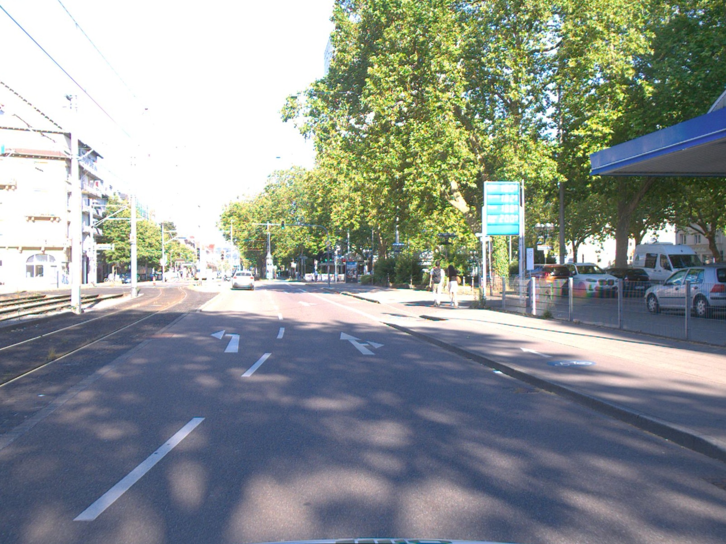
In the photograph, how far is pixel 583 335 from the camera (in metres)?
14.5

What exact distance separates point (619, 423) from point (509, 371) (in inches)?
150

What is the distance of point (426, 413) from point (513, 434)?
3.73ft

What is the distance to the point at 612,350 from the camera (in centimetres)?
1219

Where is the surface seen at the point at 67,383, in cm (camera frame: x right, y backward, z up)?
(-367, -908, -132)

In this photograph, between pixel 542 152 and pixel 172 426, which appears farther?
pixel 542 152

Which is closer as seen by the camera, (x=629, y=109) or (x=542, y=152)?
(x=629, y=109)

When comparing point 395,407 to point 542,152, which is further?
point 542,152

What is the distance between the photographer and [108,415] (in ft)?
24.0

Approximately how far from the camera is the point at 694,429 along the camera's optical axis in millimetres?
6812

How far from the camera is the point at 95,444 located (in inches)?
239

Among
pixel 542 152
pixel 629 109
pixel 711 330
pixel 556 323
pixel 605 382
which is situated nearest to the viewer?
pixel 605 382

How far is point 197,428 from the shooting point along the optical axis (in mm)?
6737

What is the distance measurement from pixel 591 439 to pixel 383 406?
2.30m

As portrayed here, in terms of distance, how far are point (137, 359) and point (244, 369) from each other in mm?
2024

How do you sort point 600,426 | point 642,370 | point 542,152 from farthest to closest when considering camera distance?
point 542,152
point 642,370
point 600,426

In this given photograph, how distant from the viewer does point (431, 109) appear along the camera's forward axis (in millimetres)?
37913

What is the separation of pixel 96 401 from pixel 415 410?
3445mm

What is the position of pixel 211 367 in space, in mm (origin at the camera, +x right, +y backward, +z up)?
(-2219, -10700, -1333)

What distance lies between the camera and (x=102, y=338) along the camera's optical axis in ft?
48.5

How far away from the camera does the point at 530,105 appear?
42981mm

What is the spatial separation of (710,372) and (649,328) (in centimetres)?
534

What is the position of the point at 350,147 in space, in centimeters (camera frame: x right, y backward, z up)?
(-72, -4167, 679)
